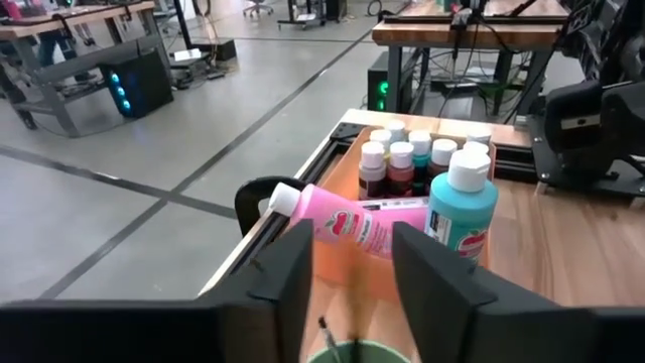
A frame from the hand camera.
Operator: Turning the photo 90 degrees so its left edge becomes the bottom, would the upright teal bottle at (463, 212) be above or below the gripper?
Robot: above
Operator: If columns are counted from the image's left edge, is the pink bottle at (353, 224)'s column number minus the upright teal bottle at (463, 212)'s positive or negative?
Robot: negative
